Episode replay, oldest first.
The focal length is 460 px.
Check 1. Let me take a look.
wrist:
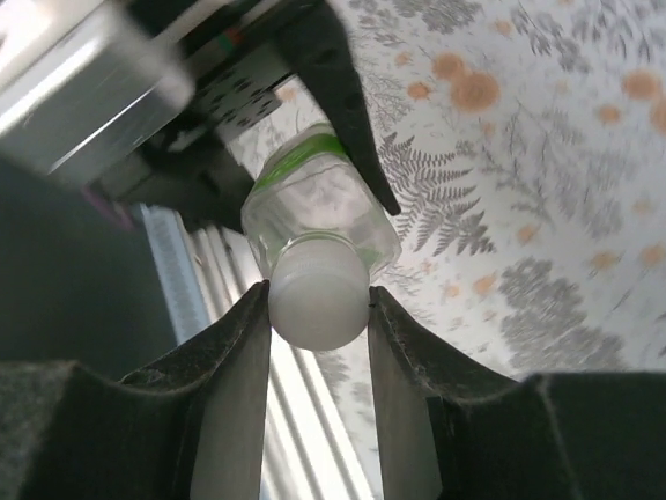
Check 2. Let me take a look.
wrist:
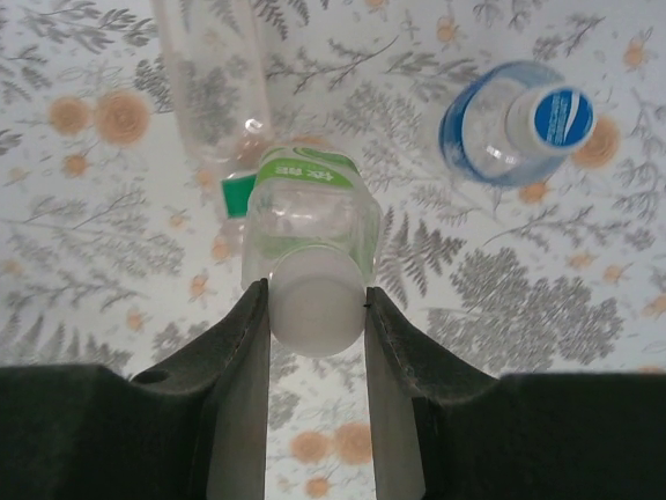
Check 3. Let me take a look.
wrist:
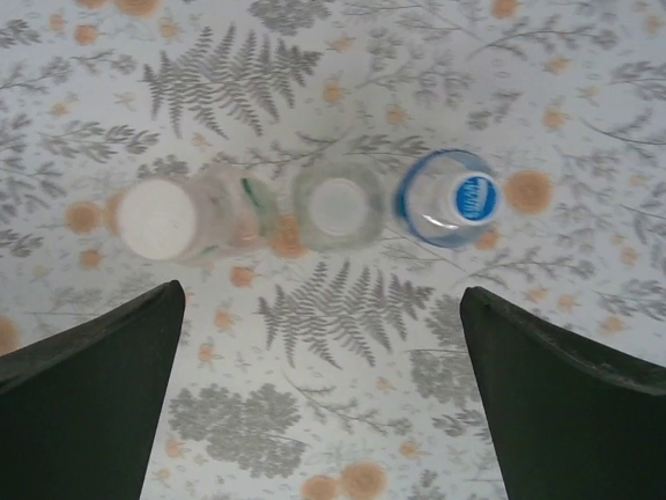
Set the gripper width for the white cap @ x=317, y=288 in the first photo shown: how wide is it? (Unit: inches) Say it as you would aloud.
one inch
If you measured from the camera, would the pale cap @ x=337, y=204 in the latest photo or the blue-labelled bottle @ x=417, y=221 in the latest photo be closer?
the pale cap
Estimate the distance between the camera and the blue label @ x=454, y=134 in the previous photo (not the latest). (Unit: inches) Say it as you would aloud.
nine inches
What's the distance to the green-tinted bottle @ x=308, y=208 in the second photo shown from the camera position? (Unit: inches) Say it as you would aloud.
seven inches
